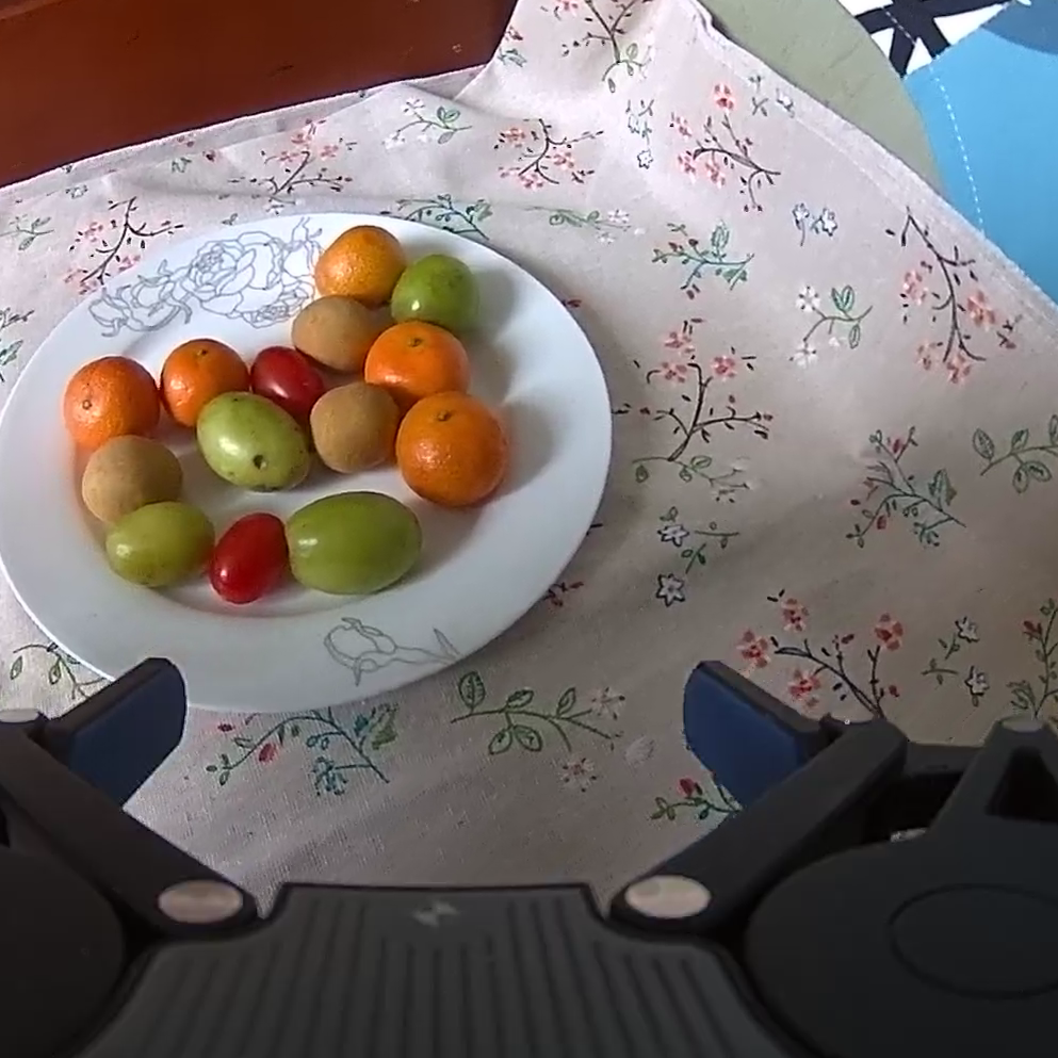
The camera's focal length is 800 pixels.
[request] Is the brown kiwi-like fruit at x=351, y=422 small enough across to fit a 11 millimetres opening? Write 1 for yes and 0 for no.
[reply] 0
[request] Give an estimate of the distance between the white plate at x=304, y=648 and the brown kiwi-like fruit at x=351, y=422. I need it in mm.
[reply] about 68 millimetres
